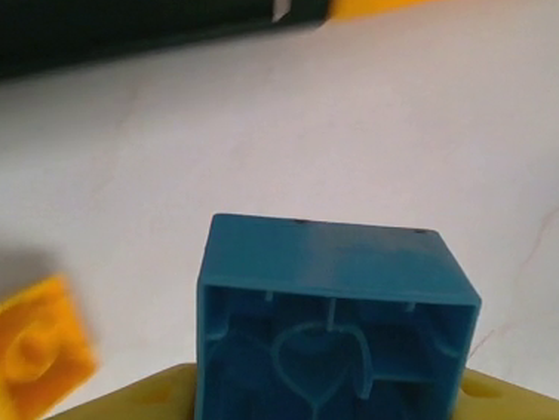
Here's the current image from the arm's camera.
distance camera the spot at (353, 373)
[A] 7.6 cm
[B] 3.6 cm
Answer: [A]
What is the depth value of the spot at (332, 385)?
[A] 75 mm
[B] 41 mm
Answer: [A]
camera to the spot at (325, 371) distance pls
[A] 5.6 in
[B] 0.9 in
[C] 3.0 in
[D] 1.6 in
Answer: [C]
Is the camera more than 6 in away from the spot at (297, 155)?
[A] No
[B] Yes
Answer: [B]
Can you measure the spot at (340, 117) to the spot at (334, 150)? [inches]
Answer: 0.5 in
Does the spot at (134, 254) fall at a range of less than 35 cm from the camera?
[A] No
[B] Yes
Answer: [B]
